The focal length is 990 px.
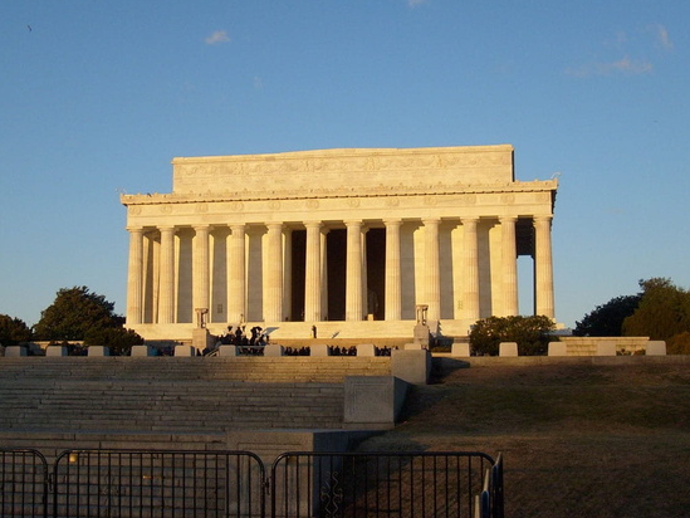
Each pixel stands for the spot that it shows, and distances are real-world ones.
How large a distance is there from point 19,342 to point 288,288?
2214cm

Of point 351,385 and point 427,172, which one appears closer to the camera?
point 351,385

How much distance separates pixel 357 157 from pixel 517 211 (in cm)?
1231

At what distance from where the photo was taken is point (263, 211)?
70.9m

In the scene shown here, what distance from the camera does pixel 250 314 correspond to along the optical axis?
7366 centimetres

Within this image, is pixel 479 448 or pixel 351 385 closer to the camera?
pixel 479 448

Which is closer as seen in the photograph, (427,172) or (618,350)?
(618,350)

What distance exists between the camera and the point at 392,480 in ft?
51.2

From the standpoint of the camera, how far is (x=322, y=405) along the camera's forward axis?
2594 centimetres

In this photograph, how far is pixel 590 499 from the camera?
1469 centimetres

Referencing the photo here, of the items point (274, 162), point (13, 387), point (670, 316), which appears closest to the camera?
point (13, 387)

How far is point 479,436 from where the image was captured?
19.3 meters

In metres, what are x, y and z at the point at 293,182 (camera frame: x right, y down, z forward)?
(-3.80, -5.60, 72.76)

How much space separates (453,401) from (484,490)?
1799 cm

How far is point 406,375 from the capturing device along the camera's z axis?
31.5m

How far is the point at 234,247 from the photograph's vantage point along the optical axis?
235ft

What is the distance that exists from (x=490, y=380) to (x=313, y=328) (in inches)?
1373

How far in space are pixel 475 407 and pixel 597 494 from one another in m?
10.7

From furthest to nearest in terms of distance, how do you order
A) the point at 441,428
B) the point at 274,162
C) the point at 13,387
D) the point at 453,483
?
1. the point at 274,162
2. the point at 13,387
3. the point at 441,428
4. the point at 453,483

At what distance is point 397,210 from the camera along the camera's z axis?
228 feet

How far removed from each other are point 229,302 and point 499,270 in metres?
19.8

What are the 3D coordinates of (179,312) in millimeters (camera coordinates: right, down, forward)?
(-12719, 4093, 75378)

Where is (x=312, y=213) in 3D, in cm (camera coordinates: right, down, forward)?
(-232, -326, 7021)
